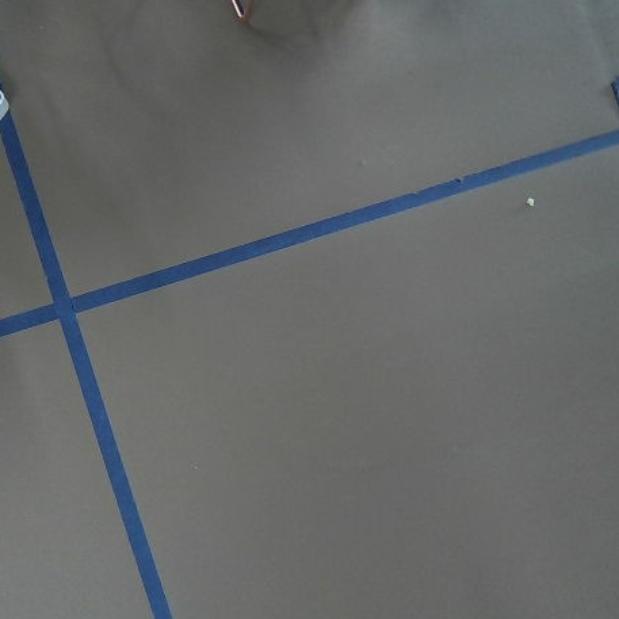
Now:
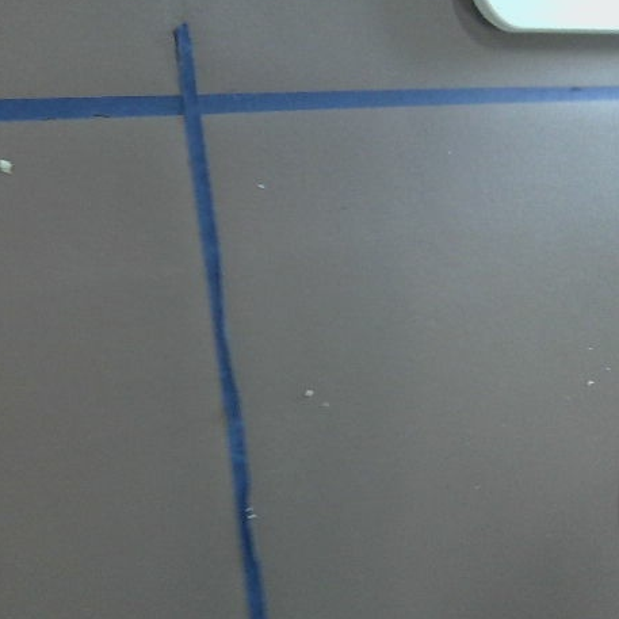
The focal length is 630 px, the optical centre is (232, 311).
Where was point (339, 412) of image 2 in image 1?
out of view
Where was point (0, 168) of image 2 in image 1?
[528, 203]
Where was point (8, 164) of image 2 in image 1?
[532, 200]
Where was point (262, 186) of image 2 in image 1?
out of view
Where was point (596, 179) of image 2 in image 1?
out of view
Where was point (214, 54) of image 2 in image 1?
out of view
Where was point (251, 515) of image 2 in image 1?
out of view
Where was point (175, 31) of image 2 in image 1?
[612, 84]
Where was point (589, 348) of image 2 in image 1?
out of view
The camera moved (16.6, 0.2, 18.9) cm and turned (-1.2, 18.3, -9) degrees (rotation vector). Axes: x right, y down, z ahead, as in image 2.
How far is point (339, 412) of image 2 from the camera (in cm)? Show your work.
Match in image 1: out of view, so can't triangulate
Depth by eye ≈ 35.2 cm
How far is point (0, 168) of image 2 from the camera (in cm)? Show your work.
Match in image 1: (528, 203)
Lens distortion: small
With the camera's turn undone = (528, 203) rotated by (1.2, -18.3, 9) degrees = (322, 228)
Shift in x = 322 - 0 = 322 px
Pixels from centre = 322 - 232 = 90 px
Depth = (focal length · move right - pixels from centre · move ahead) / shift = (630 · 16.6 - 90 · 18.9) / 322 = (10458 - 1701) / 322 = 8757 / 322 = 27.2 cm
